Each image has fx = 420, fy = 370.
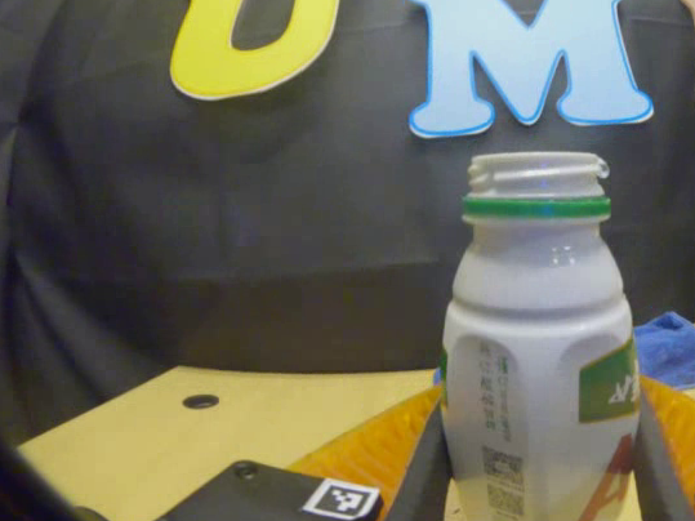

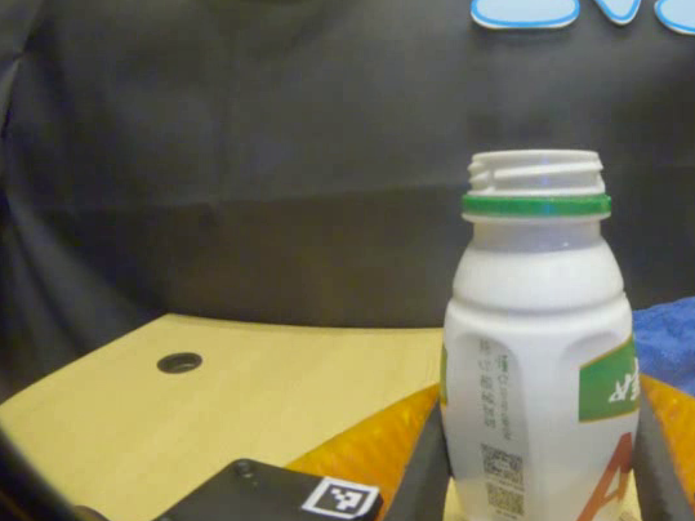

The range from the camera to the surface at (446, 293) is 42.0 cm.
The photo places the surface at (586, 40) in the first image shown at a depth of 42.8 cm.
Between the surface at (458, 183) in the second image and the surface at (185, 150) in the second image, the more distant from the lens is the surface at (185, 150) in the second image.
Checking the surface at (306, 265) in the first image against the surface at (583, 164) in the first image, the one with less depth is the surface at (583, 164) in the first image.
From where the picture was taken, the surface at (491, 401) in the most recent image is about 9.2 cm away.
